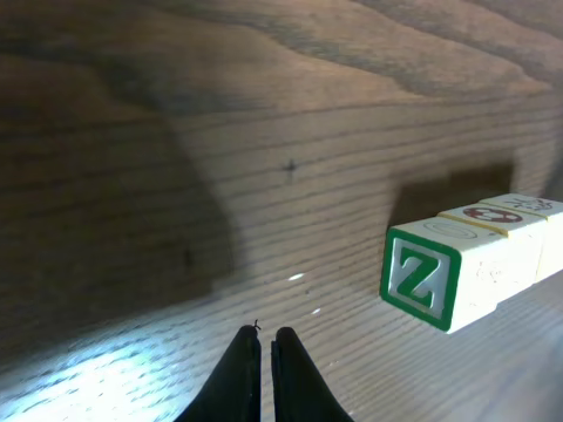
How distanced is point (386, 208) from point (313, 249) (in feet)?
0.114

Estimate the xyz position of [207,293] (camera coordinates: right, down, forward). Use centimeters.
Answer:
(-2.1, 2.3, 10.4)

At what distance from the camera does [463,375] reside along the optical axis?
8.36 inches

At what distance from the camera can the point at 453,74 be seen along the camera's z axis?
146mm

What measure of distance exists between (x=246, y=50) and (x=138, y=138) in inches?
1.38

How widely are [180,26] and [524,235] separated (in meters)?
0.134

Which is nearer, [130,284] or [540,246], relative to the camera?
[130,284]

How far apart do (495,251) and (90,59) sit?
0.130 metres

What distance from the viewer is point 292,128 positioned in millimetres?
108

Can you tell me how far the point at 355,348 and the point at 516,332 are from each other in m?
0.152

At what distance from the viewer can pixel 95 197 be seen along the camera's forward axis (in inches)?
3.23

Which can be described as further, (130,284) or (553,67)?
(553,67)

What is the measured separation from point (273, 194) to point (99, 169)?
4.7 cm

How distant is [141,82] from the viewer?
0.270ft

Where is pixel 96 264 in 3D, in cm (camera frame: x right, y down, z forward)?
(-4.2, 1.2, 8.5)

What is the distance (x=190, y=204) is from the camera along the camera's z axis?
0.314ft

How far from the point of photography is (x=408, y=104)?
0.135m

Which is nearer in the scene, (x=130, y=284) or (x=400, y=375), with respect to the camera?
(x=130, y=284)

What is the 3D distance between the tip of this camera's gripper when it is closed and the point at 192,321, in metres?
0.022

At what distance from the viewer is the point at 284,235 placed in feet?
0.378

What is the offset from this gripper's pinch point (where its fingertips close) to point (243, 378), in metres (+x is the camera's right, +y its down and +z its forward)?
(-0.002, -0.004, -0.028)

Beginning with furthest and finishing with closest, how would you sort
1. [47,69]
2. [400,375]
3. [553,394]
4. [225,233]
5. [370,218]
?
1. [553,394]
2. [400,375]
3. [370,218]
4. [225,233]
5. [47,69]

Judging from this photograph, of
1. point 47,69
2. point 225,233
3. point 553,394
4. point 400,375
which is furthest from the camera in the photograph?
point 553,394

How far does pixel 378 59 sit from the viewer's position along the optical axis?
4.79 inches

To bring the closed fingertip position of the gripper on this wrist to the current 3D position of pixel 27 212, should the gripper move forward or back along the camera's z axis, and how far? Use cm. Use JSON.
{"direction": "back", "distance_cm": 2.0}

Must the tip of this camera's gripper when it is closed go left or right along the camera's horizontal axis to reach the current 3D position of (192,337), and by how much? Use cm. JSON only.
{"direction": "left", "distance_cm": 2.0}

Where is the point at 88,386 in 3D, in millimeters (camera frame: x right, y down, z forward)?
(-47, 43, 90)
